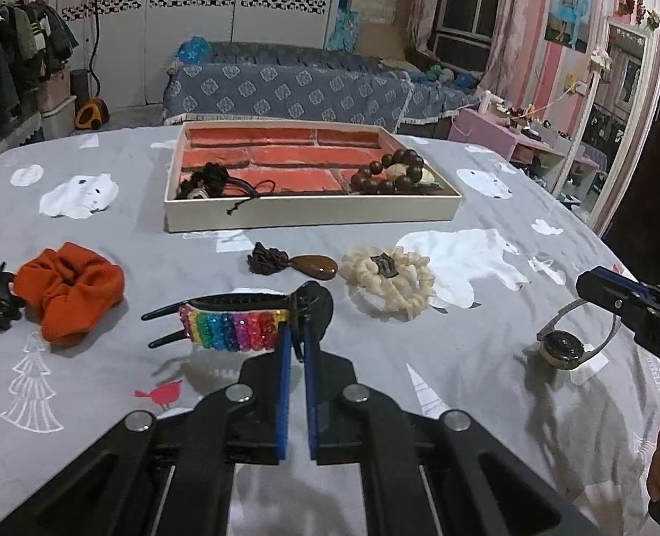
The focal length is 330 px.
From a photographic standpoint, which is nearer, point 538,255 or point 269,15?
point 538,255

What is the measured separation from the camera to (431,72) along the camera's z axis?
267.8 centimetres

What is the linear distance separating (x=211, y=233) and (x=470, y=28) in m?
3.487

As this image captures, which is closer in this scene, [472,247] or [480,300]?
[480,300]

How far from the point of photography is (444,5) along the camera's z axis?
256.2 cm

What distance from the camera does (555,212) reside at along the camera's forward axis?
1.554 ft

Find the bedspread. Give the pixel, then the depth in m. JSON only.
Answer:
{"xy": [480, 373], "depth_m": 0.218}

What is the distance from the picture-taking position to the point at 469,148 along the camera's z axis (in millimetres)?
633

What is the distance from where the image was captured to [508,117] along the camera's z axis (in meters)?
1.630

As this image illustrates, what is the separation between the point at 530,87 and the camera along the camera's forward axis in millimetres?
1913

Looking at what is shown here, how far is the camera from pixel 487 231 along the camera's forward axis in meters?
0.373

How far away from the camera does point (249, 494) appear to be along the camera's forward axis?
0.448ft

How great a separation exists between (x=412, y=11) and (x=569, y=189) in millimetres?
2534

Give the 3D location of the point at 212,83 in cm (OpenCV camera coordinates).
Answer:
(-52.3, -83.9, 124.7)

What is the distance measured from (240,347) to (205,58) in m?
2.741

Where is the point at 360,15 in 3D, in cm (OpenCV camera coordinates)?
(42.8, -281.3, 286.1)

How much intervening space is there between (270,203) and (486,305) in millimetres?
224

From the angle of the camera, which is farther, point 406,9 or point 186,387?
point 406,9
